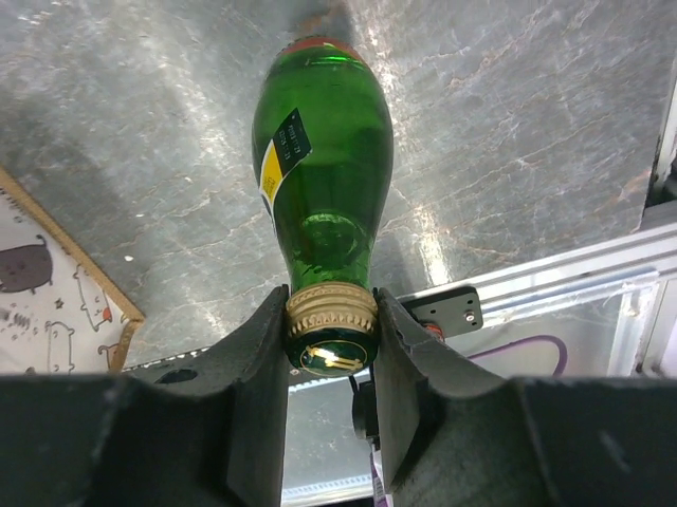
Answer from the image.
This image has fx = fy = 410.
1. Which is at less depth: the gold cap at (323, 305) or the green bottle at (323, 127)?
The gold cap
